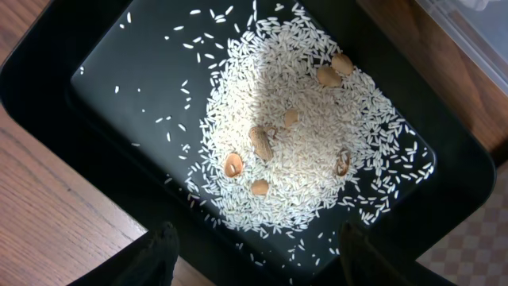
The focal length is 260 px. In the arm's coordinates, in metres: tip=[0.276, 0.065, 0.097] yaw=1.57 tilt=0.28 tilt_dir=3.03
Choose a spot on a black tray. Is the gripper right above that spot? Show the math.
Black tray: pixel (41, 102)
Going straight down, the gripper lands at: (250, 163)
Offset right in the picture ≈ -0.140 m
Offset up in the picture ≈ 0.046 m
Picture right, in the arm's axes = (cos(yaw), sin(yaw)) = (cos(1.57), sin(1.57)) = (0.001, 1.000)
Picture up, in the arm's axes = (-sin(yaw), cos(yaw)) = (-1.000, 0.001)
Move = offset right × picture right + offset up × picture up = -0.140 × (0.001, 1.000) + 0.046 × (-1.000, 0.001) = (-0.046, -0.140) m
Target = tip + move = (0.276, 0.065) + (-0.046, -0.140) = (0.230, -0.075) m
Distance to move = √((-0.046)² + (-0.140)²) = 0.147 m
Lined up (within 0.02 m)? 0.147 ≥ 0.02, so no
